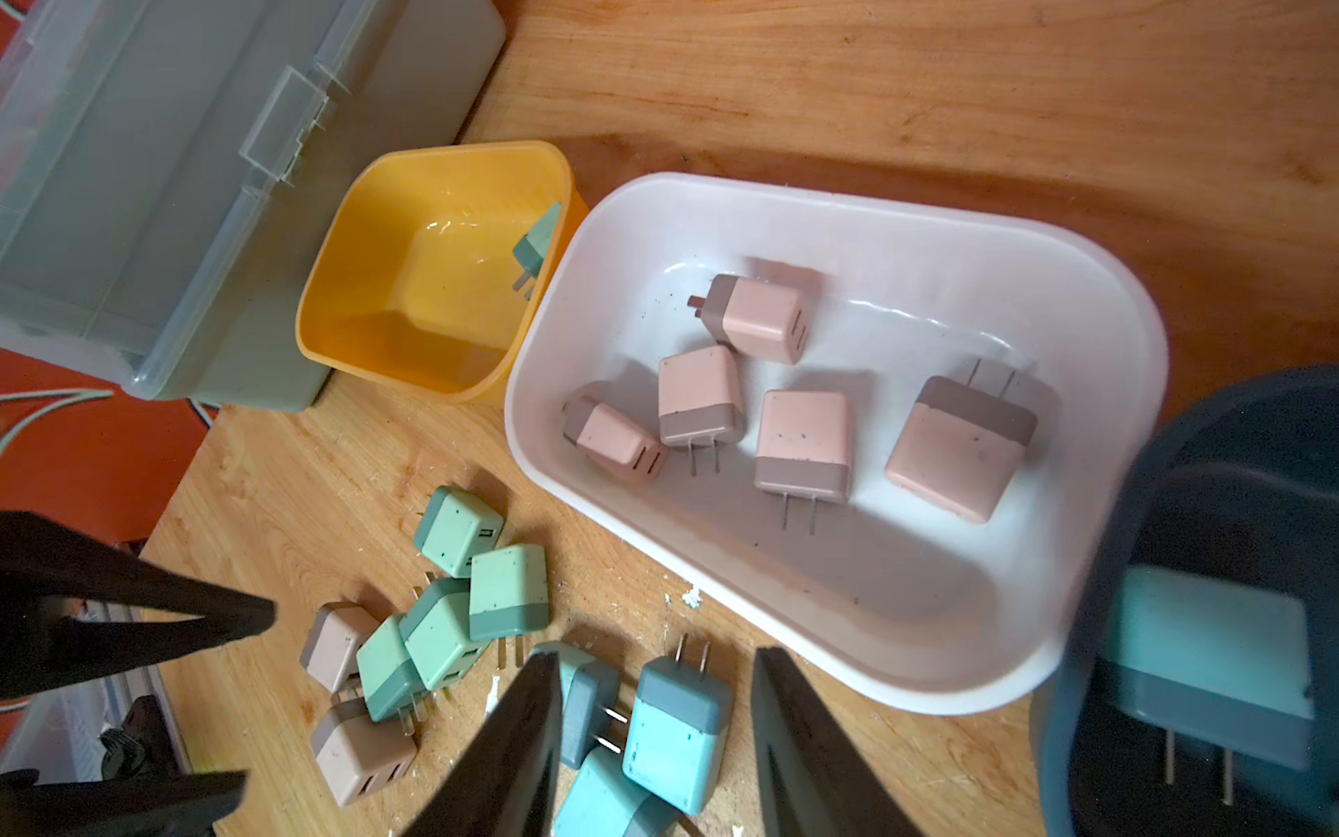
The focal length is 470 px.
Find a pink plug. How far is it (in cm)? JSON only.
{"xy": [602, 431], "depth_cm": 24.6}
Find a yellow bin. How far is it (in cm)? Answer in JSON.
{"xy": [411, 309], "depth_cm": 41.5}
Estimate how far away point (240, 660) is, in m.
0.395
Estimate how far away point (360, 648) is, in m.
0.315
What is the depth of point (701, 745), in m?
0.205
